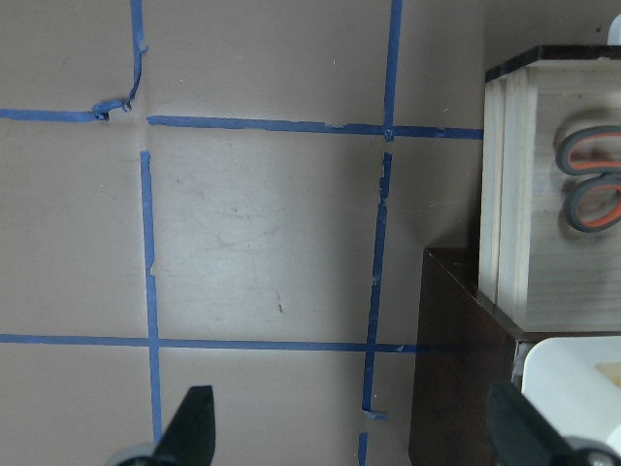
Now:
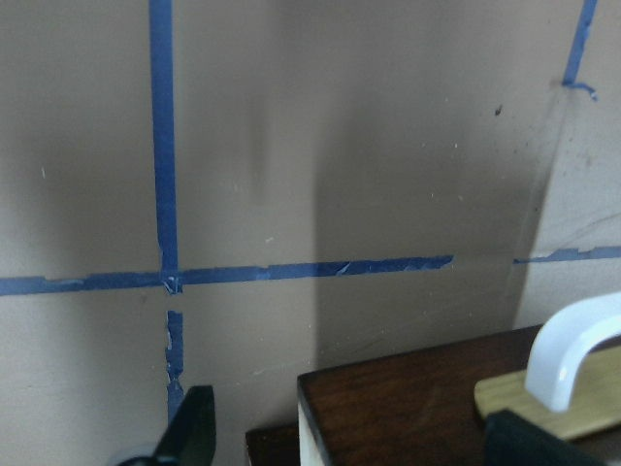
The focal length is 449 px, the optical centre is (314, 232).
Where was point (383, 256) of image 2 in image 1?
hidden
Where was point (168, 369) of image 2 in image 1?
[380, 192]
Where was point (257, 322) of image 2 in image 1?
[435, 167]
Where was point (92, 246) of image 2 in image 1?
[351, 106]
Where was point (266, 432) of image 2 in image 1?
[435, 250]
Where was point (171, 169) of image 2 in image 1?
[395, 63]
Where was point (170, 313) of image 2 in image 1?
[385, 153]
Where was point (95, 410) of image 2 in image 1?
[337, 214]
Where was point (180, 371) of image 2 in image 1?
[387, 195]
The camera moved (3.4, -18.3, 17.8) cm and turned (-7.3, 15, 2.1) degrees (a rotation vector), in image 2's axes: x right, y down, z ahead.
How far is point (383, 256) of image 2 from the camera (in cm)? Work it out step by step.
Match in image 1: hidden, so can't triangulate
Depth ≈ 29.1 cm
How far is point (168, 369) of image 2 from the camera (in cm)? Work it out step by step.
Match in image 1: (380, 192)
Lens distortion: small
Without the rotation = (380, 192) rotated by (7.3, -15, -2.1) degrees = (259, 133)
Shift in y = 133 − 369 = -236 px
Pixels from centre = 133 − 232 = -99 px
Depth = (focal length × move down − pixels from centre × move ahead) ÷ shift = (449 × (-18.3) − (-99) × 17.8) ÷ (-236) = (-8216.7 − (-1762.2)) ÷ (-236) = -6454.5 ÷ (-236) = 27.3 cm
